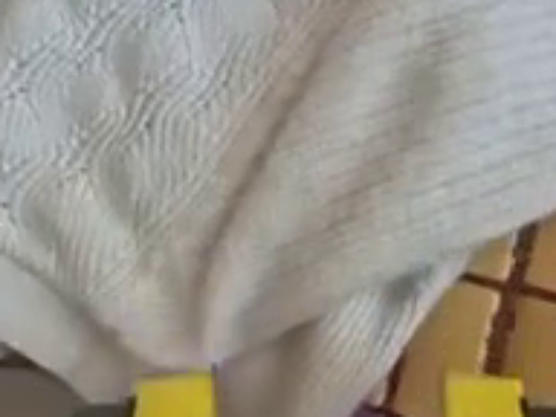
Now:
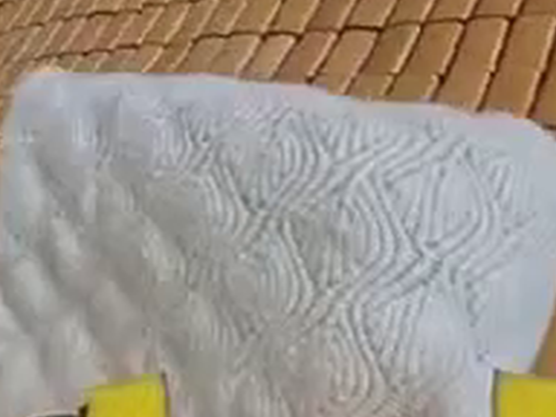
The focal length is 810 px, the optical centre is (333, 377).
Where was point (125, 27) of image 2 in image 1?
out of view
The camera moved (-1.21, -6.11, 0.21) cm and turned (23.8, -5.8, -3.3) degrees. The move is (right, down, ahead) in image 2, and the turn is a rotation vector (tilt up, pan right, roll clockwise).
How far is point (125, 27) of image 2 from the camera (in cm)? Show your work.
Match in image 1: out of view, so can't triangulate
Depth ≈ 45.7 cm
